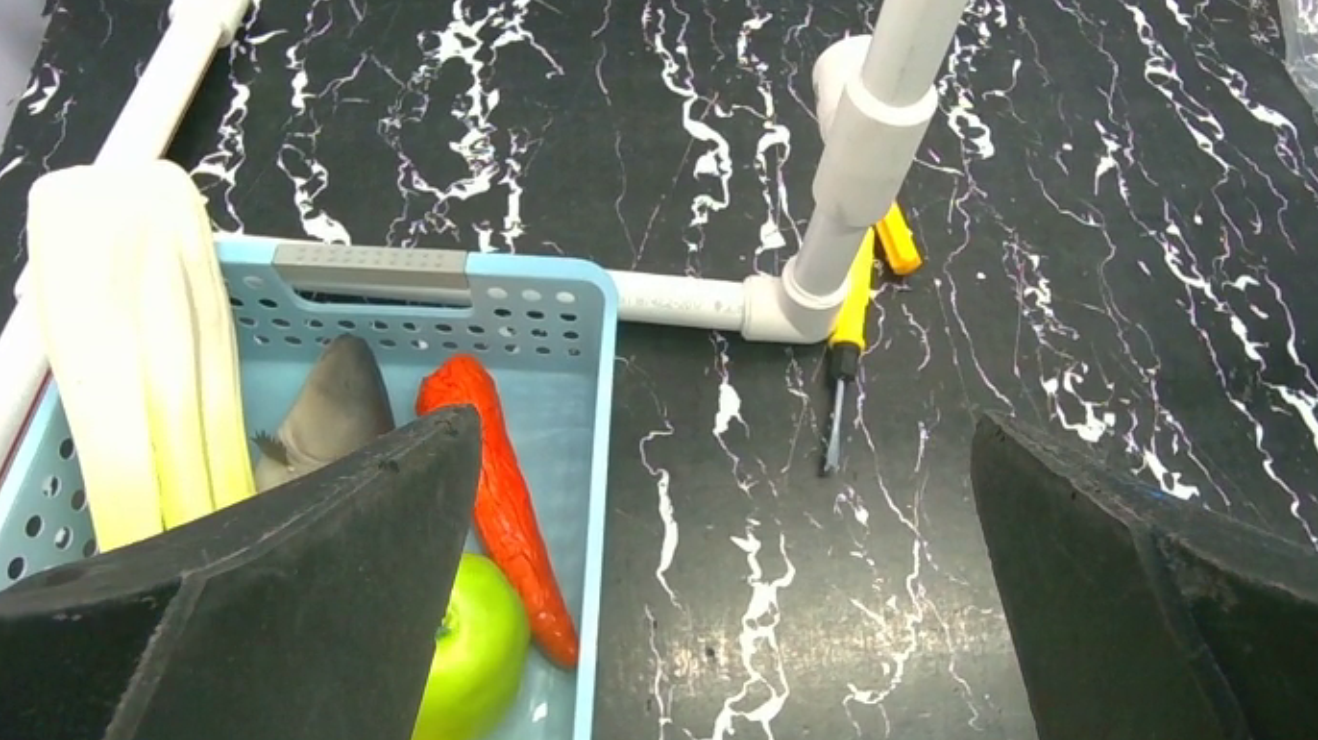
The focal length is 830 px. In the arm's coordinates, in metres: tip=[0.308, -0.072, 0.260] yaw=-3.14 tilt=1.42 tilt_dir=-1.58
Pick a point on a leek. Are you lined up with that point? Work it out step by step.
Leek: pixel (129, 343)
Going straight down, the gripper lands at: (672, 661)
Gap right in the picture ≈ -0.204 m
Gap up in the picture ≈ 0.086 m
Picture right, in the arm's axes = (cos(yaw), sin(yaw)) = (cos(-3.14), sin(-3.14)) = (-1.000, -0.002)
Picture up, in the arm's axes = (-sin(yaw), cos(yaw)) = (0.002, -1.000)
Move = gap right × picture right + gap up × picture up = -0.204 × (-1.000, -0.002) + 0.086 × (0.002, -1.000) = (0.204, -0.086) m
Target = tip + move = (0.308, -0.072) + (0.204, -0.086) = (0.512, -0.158) m
Distance to move = √(0.204² + (-0.086)²) = 0.221 m
Lined up (within 0.02 m)? 0.221 ≥ 0.02, so no
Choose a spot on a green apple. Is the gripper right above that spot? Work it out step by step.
Green apple: pixel (471, 650)
Going straight down, the gripper lands at: (672, 661)
Gap right in the picture ≈ -0.073 m
Gap up in the picture ≈ -0.010 m
Picture right, in the arm's axes = (cos(yaw), sin(yaw)) = (cos(-3.14), sin(-3.14)) = (-1.000, -0.002)
Picture up, in the arm's axes = (-sin(yaw), cos(yaw)) = (0.002, -1.000)
Move = gap right × picture right + gap up × picture up = -0.073 × (-1.000, -0.002) + (-0.010) × (0.002, -1.000) = (0.073, 0.010) m
Target = tip + move = (0.308, -0.072) + (0.073, 0.010) = (0.381, -0.062) m
Distance to move = √(0.073² + 0.010²) = 0.074 m
Lined up (within 0.02 m)? 0.074 ≥ 0.02, so no
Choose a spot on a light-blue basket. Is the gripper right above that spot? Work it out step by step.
Light-blue basket: pixel (446, 271)
Going straight down, the gripper lands at: (672, 661)
Gap right in the picture ≈ -0.105 m
Gap up in the picture ≈ 0.138 m
Picture right, in the arm's axes = (cos(yaw), sin(yaw)) = (cos(-3.14), sin(-3.14)) = (-1.000, -0.002)
Picture up, in the arm's axes = (-sin(yaw), cos(yaw)) = (0.002, -1.000)
Move = gap right × picture right + gap up × picture up = -0.105 × (-1.000, -0.002) + 0.138 × (0.002, -1.000) = (0.105, -0.138) m
Target = tip + move = (0.308, -0.072) + (0.105, -0.138) = (0.413, -0.210) m
Distance to move = √(0.105² + (-0.138)²) = 0.173 m
Lined up (within 0.02 m)? 0.173 ≥ 0.02, so no
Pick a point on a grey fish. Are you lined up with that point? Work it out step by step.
Grey fish: pixel (331, 410)
Going straight down, the gripper lands at: (672, 661)
Gap right in the picture ≈ -0.151 m
Gap up in the picture ≈ 0.089 m
Picture right, in the arm's axes = (cos(yaw), sin(yaw)) = (cos(-3.14), sin(-3.14)) = (-1.000, -0.002)
Picture up, in the arm's axes = (-sin(yaw), cos(yaw)) = (0.002, -1.000)
Move = gap right × picture right + gap up × picture up = -0.151 × (-1.000, -0.002) + 0.089 × (0.002, -1.000) = (0.151, -0.089) m
Target = tip + move = (0.308, -0.072) + (0.151, -0.089) = (0.459, -0.161) m
Distance to move = √(0.151² + (-0.089)²) = 0.175 m
Lined up (within 0.02 m)? 0.175 ≥ 0.02, so no
